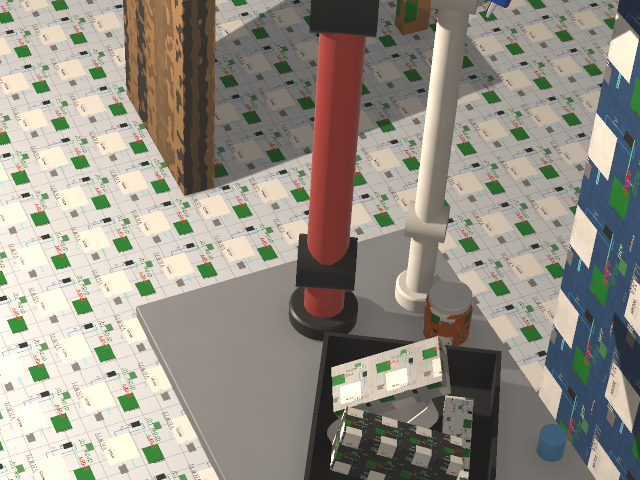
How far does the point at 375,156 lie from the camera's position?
4.56 m

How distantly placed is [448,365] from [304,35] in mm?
1980

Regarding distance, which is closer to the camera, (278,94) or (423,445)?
(423,445)

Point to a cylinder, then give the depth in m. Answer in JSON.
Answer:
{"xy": [551, 442], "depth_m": 2.958}

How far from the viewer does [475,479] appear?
9.681 ft

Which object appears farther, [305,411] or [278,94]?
[278,94]

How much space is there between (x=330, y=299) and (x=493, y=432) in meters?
0.38

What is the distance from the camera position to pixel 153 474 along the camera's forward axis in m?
3.83

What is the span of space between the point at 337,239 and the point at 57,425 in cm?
115.1

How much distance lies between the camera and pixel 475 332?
318.2 centimetres

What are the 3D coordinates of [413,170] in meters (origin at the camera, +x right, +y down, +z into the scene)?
(0.234, -0.174, 4.532)

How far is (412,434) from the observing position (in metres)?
2.84

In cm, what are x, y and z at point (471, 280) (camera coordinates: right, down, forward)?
(35.7, 9.5, 427.3)

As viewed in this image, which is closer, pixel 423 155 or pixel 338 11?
pixel 338 11

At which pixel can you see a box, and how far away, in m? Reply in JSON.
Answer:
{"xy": [393, 449], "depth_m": 2.798}

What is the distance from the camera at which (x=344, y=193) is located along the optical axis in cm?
293.9

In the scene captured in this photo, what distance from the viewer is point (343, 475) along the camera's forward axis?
2.94 metres

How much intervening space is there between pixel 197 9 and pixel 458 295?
1.22 m

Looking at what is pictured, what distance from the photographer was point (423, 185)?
3.02m
